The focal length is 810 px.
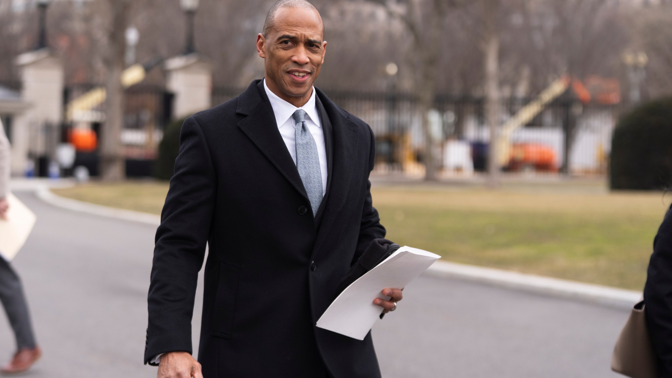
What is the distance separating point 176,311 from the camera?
238cm

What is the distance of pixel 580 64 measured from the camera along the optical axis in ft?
132

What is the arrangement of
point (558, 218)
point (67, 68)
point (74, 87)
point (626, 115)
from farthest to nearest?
point (67, 68), point (74, 87), point (626, 115), point (558, 218)

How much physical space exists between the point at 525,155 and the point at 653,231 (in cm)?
2635

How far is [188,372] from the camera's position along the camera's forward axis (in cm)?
231

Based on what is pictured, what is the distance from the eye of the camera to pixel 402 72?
4372 centimetres

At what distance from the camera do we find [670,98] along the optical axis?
19453 millimetres

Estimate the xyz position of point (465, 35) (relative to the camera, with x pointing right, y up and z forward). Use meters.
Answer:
(6.38, 7.55, 39.94)

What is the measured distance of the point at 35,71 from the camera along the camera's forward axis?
27.9 metres

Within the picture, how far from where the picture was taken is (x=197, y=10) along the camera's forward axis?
124 feet

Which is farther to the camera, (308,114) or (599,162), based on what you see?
(599,162)

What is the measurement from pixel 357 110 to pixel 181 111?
8331 mm

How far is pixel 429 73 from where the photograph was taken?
2586 cm

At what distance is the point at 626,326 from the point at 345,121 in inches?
44.5

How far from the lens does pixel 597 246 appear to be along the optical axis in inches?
425

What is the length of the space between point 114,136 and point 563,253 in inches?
663

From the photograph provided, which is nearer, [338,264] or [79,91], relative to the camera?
[338,264]

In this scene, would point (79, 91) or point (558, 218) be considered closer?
point (558, 218)

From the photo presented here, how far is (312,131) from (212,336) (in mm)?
724

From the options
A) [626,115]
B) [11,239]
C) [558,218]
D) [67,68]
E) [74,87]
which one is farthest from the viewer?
[67,68]

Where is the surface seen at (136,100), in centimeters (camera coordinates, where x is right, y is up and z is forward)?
(-1187, 528, 4816)

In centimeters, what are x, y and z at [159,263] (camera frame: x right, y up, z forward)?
(-53, -22, 242)

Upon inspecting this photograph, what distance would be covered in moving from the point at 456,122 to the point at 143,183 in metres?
18.5
